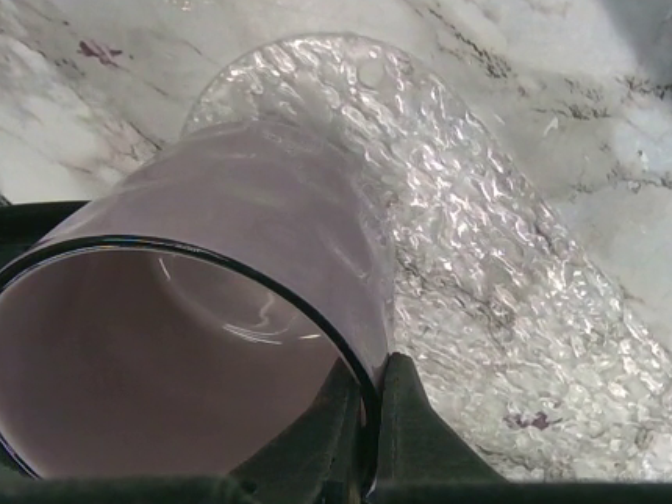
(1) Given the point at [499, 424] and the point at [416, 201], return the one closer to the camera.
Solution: point at [416, 201]
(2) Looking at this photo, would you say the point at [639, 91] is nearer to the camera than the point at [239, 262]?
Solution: no
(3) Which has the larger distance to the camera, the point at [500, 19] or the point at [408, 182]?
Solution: point at [408, 182]
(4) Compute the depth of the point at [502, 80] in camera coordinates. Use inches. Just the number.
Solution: 7.6
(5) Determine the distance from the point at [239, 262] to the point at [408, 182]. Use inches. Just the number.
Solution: 4.6
